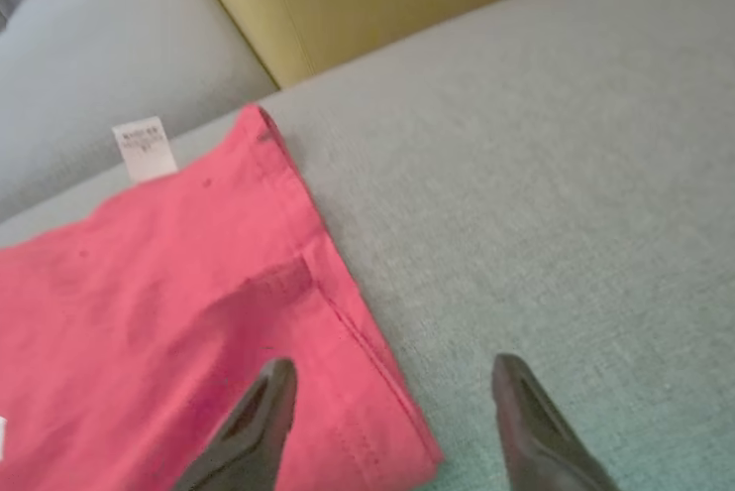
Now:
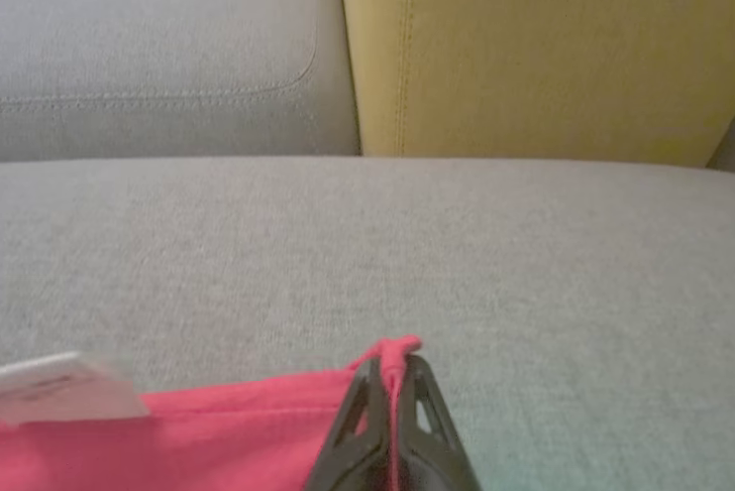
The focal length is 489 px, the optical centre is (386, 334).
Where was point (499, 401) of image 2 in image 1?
[402, 124]
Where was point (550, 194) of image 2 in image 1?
[417, 38]
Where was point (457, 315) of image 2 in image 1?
[367, 106]
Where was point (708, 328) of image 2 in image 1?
[530, 44]
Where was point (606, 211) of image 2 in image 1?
[457, 28]
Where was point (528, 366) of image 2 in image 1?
[416, 105]
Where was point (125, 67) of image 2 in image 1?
[102, 124]
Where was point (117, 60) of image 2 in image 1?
[94, 122]
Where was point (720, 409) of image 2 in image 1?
[540, 71]
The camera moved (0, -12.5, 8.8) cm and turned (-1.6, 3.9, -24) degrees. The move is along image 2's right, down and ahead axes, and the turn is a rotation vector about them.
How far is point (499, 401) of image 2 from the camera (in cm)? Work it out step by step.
In image 1: (402, 124)
Lens distortion: small
Corrected for the turn = (402, 124) rotated by (1.6, -3.9, 24) degrees = (457, 127)
Shift in y = 127 − 401 = -274 px
Pixels from centre = 127 − 334 = -207 px
Depth = (focal length × move down − pixels from centre × move ahead) ÷ shift = (489 × (-12.5) − (-207) × 8.8) ÷ (-274) = (-6112.5 − (-1821.6)) ÷ (-274) = -4290.9 ÷ (-274) = 15.7 cm
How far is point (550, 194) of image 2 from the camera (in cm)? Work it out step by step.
In image 1: (417, 38)
Lens distortion: small
Corrected for the turn = (417, 38) rotated by (1.6, -3.9, 24) degrees = (506, 54)
Shift in y = 54 − 194 = -140 px
Pixels from centre = 54 − 334 = -280 px
Depth = (focal length × move down − pixels from centre × move ahead) ÷ shift = (489 × (-12.5) − (-280) × 8.8) ÷ (-140) = (-6112.5 − (-2464)) ÷ (-140) = -3648.5 ÷ (-140) = 26.1 cm
